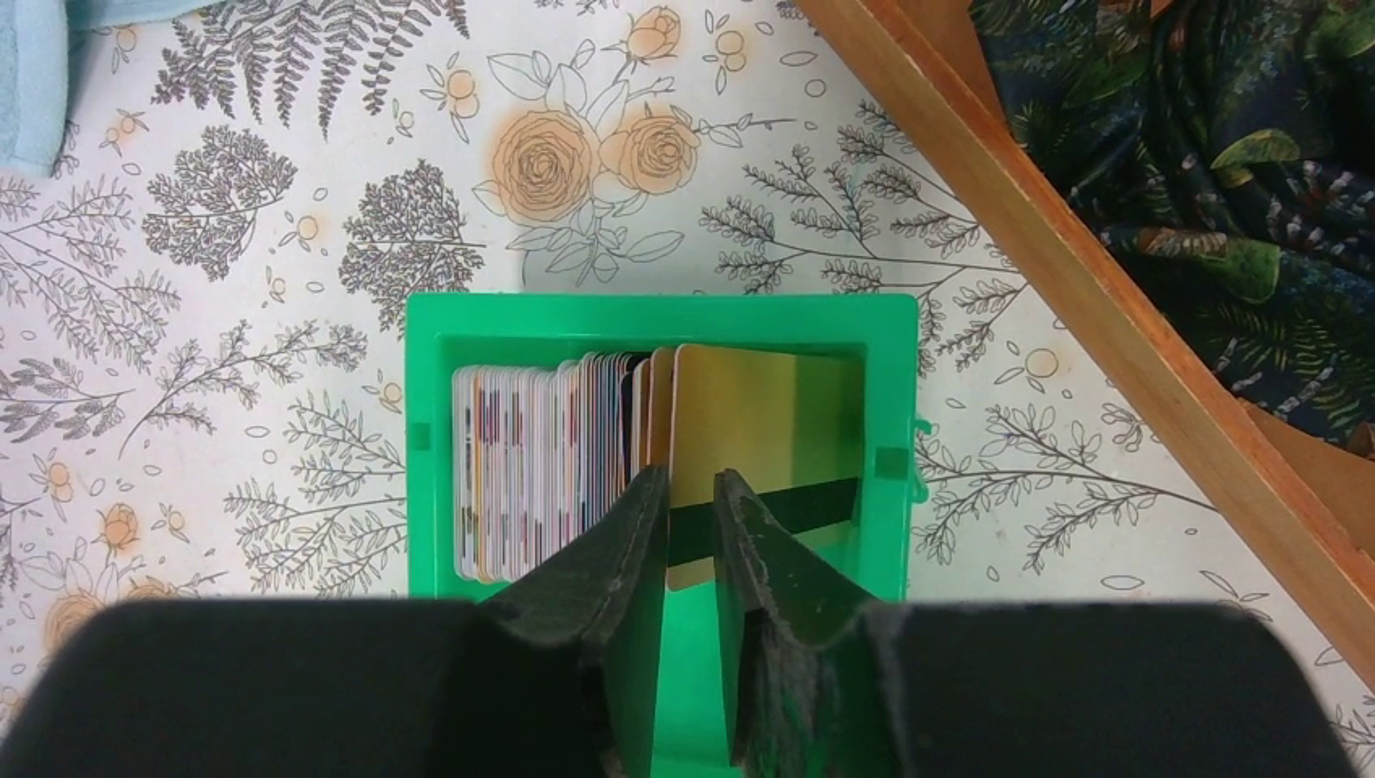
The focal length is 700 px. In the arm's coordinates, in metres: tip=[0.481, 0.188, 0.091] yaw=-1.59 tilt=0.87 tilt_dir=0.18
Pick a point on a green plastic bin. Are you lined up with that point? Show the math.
Green plastic bin: at (466, 328)
Where the gripper would land if it went straight down: (690, 483)
Error right in the picture ≈ -0.057 m
Error up in the picture ≈ 0.035 m
Picture right, in the arm's axes = (cos(yaw), sin(yaw)) = (cos(-1.59), sin(-1.59)) = (-0.019, -1.000)
Picture up, in the arm's axes = (-sin(yaw), cos(yaw)) = (1.000, -0.019)
Move = error right · picture right + error up · picture up = -0.057 · (-0.019, -1.000) + 0.035 · (1.000, -0.019) = (0.036, 0.056) m
New position = tip + move = (0.481, 0.188) + (0.036, 0.056) = (0.517, 0.244) m
Length of the move = √(0.036² + 0.056²) = 0.067 m
Lined up (within 0.02 m)? 0.067 ≥ 0.02, so no
